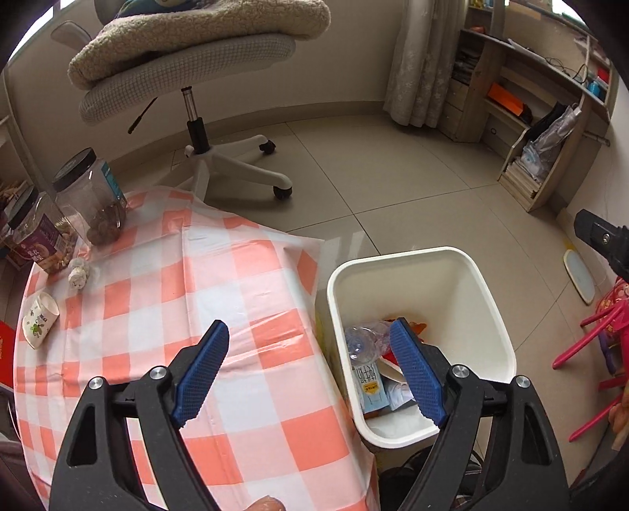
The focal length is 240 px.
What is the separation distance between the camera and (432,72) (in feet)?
2.619

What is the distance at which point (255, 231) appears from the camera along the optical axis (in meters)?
0.349

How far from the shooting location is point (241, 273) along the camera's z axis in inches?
11.45

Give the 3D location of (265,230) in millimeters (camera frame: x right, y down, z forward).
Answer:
(-67, -45, 366)

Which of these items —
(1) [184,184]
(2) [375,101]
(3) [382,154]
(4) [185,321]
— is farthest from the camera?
(2) [375,101]

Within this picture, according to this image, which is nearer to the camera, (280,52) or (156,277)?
(156,277)

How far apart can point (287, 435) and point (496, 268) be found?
0.773 metres

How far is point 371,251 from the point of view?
0.647m

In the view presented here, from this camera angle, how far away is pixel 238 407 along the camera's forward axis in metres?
0.201

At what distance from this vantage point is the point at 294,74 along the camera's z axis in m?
0.935

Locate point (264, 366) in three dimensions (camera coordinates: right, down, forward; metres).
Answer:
(-0.046, 0.109, 0.228)

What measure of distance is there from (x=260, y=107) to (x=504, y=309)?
4.350 ft

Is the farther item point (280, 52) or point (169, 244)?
point (280, 52)

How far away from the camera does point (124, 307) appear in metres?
0.257

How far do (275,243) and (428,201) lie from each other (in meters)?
0.681

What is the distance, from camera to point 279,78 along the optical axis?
93.2 centimetres
